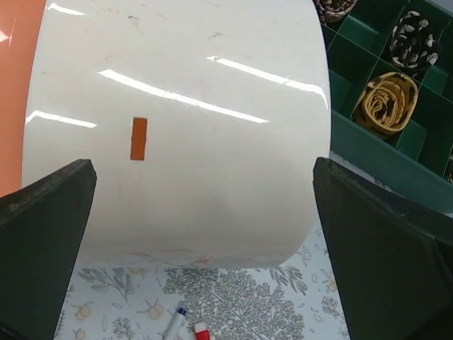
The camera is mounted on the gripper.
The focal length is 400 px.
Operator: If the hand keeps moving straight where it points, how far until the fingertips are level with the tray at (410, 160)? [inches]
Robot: approximately 5.8 in
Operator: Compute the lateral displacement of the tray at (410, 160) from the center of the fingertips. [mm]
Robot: 212 mm right
